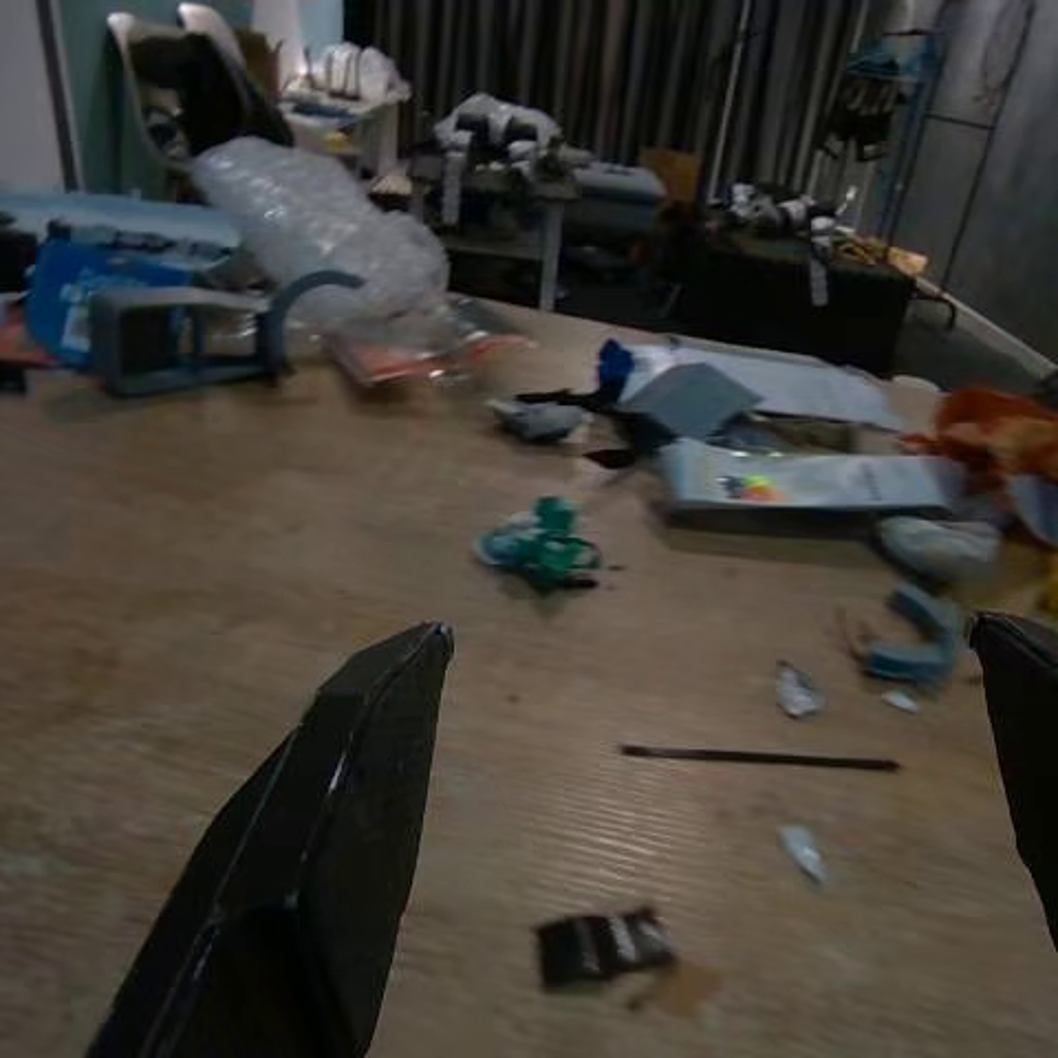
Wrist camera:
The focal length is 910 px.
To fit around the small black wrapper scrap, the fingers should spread 1.7 cm.
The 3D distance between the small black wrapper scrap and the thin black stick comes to 9.1 cm.
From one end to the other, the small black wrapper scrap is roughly 3.5 cm.
